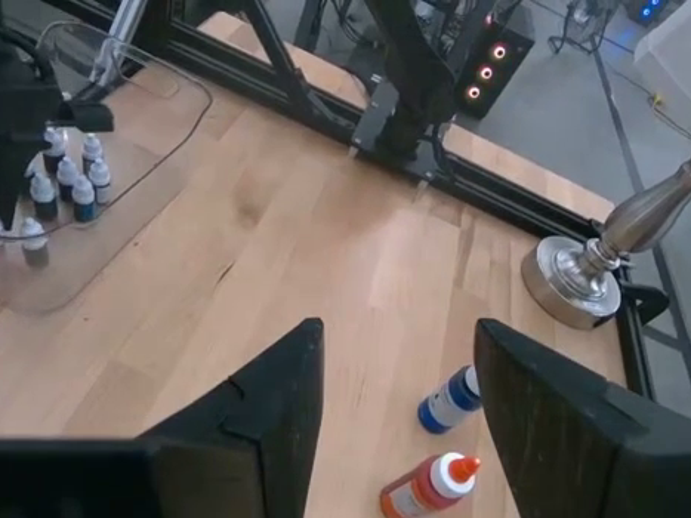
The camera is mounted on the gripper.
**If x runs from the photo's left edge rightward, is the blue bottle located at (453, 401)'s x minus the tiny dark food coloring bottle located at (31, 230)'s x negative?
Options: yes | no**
no

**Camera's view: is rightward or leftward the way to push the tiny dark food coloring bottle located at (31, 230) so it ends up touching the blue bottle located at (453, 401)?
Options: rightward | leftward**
rightward

